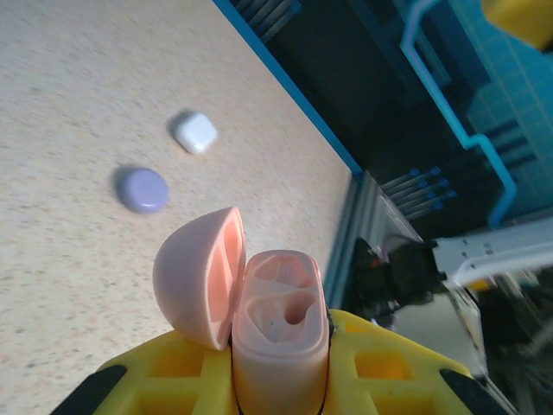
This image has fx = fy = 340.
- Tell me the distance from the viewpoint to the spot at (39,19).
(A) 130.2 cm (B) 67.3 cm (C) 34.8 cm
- C
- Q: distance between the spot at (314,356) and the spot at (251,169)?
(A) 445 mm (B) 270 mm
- A
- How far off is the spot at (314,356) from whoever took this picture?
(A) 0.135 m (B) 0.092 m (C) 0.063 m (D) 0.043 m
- C
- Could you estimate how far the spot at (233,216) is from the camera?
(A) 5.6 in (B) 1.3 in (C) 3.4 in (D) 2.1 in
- C
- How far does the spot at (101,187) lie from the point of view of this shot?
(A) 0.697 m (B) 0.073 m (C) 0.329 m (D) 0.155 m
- C
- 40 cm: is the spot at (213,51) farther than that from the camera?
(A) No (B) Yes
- B
